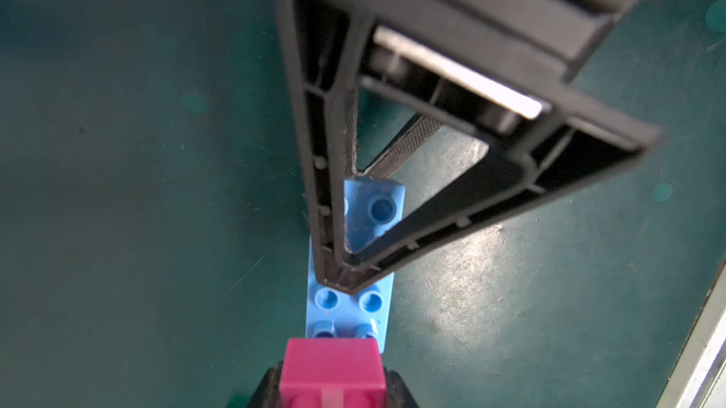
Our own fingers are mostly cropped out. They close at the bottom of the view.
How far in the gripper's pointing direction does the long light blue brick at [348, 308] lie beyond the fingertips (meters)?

0.024 m from the fingertips.

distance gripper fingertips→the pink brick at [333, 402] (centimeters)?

It measures 1.4 cm.

